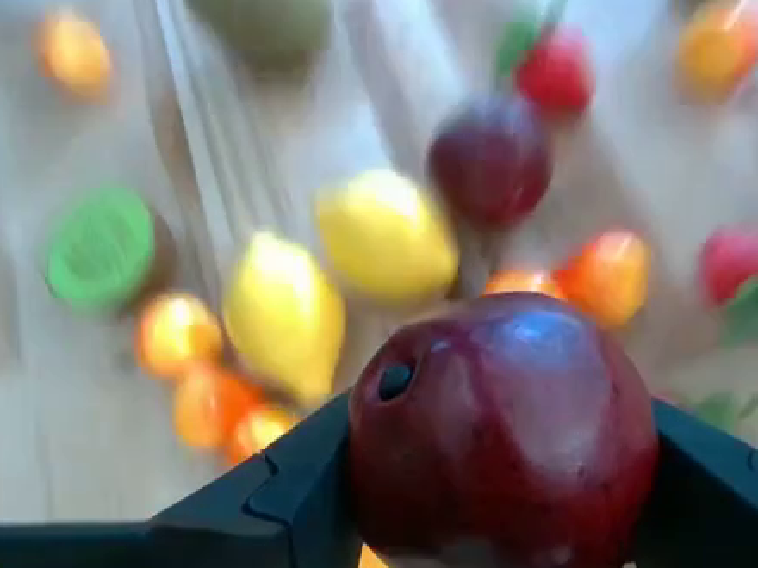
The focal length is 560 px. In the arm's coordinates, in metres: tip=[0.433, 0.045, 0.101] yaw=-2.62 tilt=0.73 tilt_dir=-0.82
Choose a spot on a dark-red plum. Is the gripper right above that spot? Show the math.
Dark-red plum: pixel (502, 444)
Spot straight below the gripper: (497, 400)
Offset right in the picture ~ 0.004 m
Offset up in the picture ~ -0.013 m
Picture right, in the arm's axes = (cos(yaw), sin(yaw)) = (cos(-2.62), sin(-2.62)) = (-0.867, -0.498)
Picture up, in the arm's axes = (-sin(yaw), cos(yaw)) = (0.498, -0.867)
Move = offset right * picture right + offset up * picture up = 0.004 * (-0.867, -0.498) + (-0.013) * (0.498, -0.867) = (-0.010, 0.009) m
Goal = tip + move = (0.433, 0.045) + (-0.010, 0.009) = (0.423, 0.054) m
Distance to move = sqrt((-0.010)**2 + 0.009**2) = 0.013 m
Lined up (within 0.02 m)? 0.013 < 0.02, so yes
